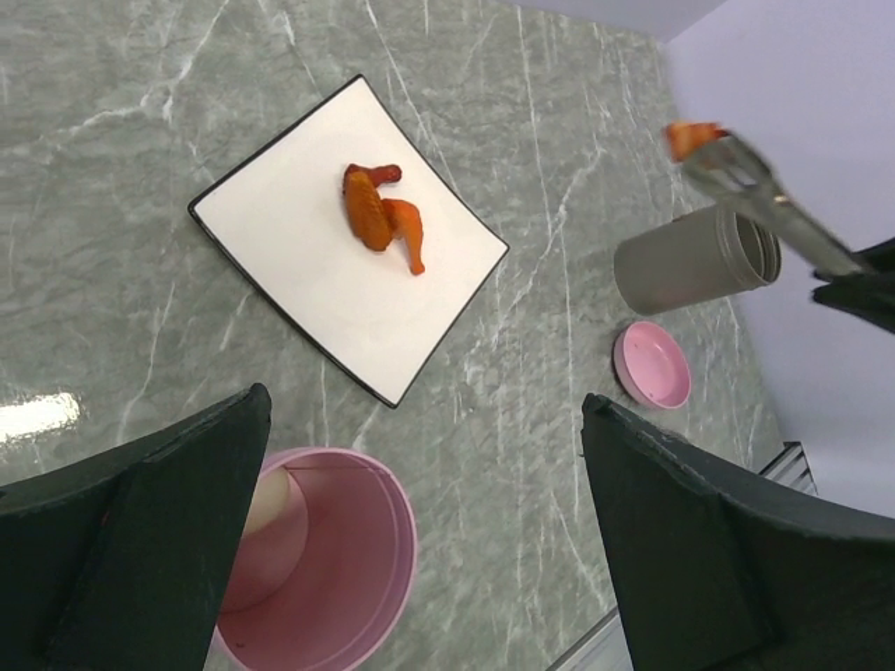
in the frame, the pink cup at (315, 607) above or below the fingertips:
Below
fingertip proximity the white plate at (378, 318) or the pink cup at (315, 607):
The pink cup
